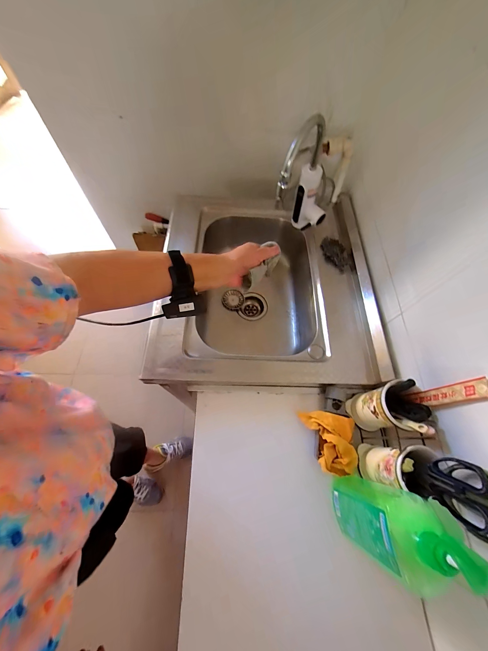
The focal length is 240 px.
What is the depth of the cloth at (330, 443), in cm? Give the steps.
Endpoints: (327, 412), (327, 473)
Actual size ≈ 13.1 cm
Size in the image = 473 - 412 = 61 px
Depth = focal length * actual size / size in the image = 240 * 13.1 / 61 = 51.5 cm
